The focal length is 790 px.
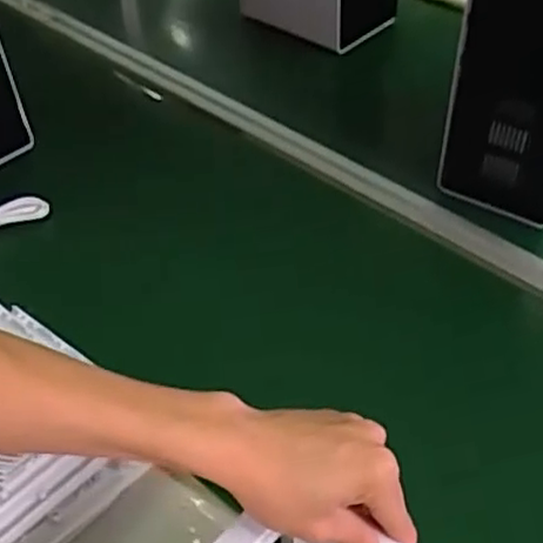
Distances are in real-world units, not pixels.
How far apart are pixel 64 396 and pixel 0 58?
2.364ft

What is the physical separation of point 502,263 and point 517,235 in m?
0.04

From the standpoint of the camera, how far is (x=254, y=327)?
1.13 metres

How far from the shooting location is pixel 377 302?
1.05 metres

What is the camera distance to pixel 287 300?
1.11m

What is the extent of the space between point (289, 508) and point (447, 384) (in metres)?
0.64

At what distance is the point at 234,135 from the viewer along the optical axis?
107.3 cm

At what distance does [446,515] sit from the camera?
3.375 ft

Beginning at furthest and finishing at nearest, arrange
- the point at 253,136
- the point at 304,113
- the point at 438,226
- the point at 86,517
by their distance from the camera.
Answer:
the point at 304,113, the point at 253,136, the point at 438,226, the point at 86,517

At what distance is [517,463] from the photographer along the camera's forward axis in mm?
984

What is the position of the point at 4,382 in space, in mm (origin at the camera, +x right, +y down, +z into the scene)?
(-134, 56, 392)

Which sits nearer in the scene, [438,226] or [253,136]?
[438,226]

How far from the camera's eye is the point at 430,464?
104.2cm

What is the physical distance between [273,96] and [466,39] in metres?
0.51

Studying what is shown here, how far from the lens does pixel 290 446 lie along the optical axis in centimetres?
43.4

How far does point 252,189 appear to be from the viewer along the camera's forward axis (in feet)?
3.54

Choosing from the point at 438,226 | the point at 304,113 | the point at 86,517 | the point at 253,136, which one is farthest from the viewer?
the point at 304,113

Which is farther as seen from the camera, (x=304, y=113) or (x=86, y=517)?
(x=304, y=113)

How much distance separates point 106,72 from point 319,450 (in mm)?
913

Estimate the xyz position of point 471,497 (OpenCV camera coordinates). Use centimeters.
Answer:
(26.6, 30.0, 101.6)

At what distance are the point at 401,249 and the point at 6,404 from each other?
0.69 meters

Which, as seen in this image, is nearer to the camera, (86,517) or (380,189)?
(86,517)

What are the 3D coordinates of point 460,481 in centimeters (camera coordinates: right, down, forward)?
(25.1, 27.9, 102.0)
